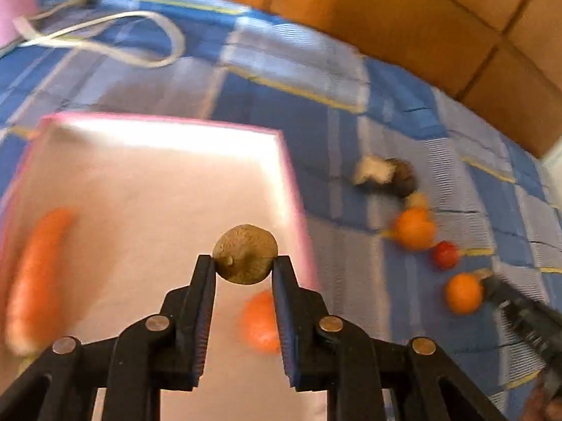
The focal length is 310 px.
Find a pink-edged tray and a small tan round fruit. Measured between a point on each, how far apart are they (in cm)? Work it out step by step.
Pink-edged tray: at (153, 188), depth ≈ 22.0 cm
Small tan round fruit: at (245, 251), depth ≈ 11.7 cm
Gap across the image ≈ 6.9 cm
Depth gap = 22.0 − 11.7 = 10.3 cm
Total distance = √(gap across the image² + depth gap²) = √(6.9² + 10.3²) = 12.4 cm
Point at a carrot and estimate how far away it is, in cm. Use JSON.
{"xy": [33, 326], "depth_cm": 12.1}
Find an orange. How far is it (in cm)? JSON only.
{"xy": [257, 324], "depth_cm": 15.4}
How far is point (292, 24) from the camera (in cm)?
40.5
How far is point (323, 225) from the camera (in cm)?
24.2
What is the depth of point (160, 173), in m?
0.229
